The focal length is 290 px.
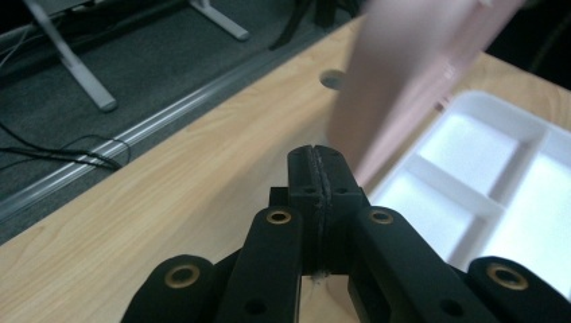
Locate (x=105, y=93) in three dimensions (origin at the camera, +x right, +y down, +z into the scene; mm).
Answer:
(-787, -300, 1272)

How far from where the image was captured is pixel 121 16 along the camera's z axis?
166.0cm

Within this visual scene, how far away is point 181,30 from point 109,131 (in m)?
0.751

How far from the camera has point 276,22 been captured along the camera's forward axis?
1.674 metres

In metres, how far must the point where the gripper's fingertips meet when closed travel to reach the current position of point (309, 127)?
0.313

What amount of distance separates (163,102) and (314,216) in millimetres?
1355

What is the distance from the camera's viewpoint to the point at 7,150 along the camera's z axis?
1135 mm

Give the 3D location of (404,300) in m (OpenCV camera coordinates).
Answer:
(0.021, 0.024, 0.051)

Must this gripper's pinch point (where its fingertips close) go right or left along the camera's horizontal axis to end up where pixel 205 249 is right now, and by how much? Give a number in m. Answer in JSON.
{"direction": "left", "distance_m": 0.097}

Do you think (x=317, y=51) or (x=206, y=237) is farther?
(x=317, y=51)

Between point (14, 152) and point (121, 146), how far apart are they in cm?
40.8

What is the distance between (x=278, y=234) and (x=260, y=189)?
0.297 metres

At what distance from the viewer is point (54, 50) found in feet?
4.874

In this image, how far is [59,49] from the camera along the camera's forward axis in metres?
1.295

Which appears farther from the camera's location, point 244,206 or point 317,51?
point 317,51

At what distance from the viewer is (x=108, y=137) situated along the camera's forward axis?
1.174 m

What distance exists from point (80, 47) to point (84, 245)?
5.321 feet

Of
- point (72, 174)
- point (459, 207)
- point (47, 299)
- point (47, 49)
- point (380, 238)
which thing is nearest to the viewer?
point (380, 238)

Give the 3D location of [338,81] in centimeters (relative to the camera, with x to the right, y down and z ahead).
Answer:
(8.9, -13.4, 48.7)

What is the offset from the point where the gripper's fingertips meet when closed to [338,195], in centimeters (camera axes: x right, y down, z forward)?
(0.5, 0.2, -3.2)

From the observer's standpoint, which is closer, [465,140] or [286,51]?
[465,140]

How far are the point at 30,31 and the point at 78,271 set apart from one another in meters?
1.839

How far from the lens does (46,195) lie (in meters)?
1.025

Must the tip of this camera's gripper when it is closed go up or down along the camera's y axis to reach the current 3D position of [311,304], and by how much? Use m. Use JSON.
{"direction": "down", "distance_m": 0.134}

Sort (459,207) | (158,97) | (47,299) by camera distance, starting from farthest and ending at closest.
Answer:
(158,97) > (47,299) > (459,207)

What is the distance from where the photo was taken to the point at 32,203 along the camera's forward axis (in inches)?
39.66

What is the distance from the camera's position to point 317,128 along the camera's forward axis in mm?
419
